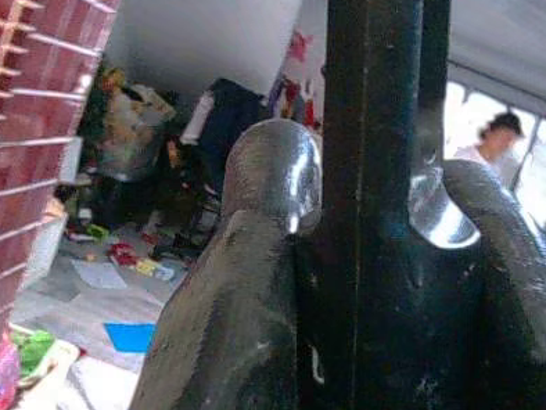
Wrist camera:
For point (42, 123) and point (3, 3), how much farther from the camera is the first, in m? 0.100m
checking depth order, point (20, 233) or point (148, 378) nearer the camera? point (148, 378)
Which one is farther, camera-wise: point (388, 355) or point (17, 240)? point (17, 240)
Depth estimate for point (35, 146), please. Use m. 0.549m
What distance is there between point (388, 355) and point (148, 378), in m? 0.025m
